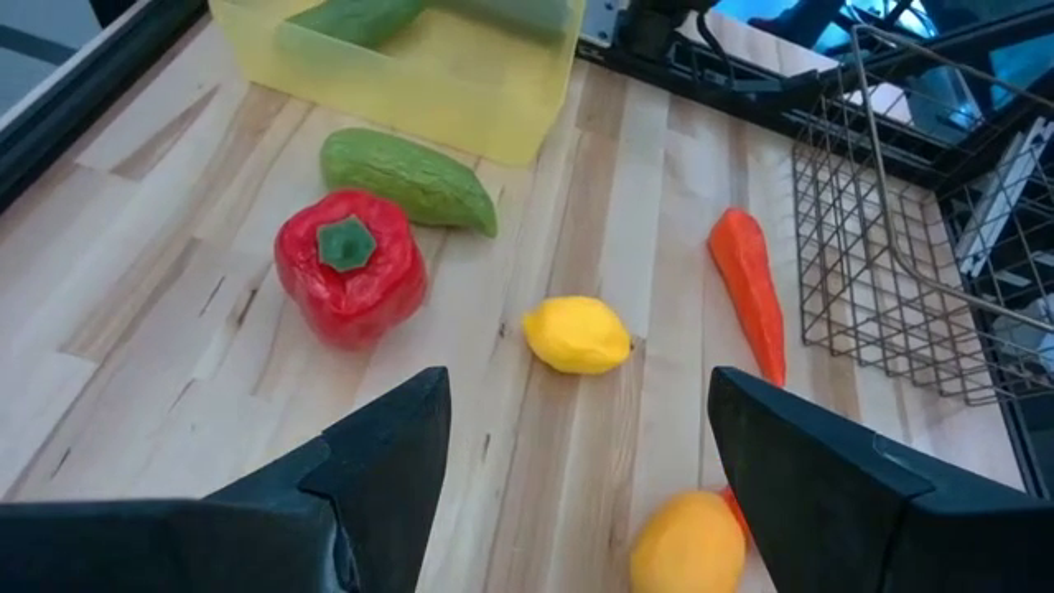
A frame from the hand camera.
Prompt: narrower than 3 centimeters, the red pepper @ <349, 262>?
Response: No.

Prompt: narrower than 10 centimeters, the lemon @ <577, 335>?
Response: Yes.

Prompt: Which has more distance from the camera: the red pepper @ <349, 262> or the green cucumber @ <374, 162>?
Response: The green cucumber is farther.

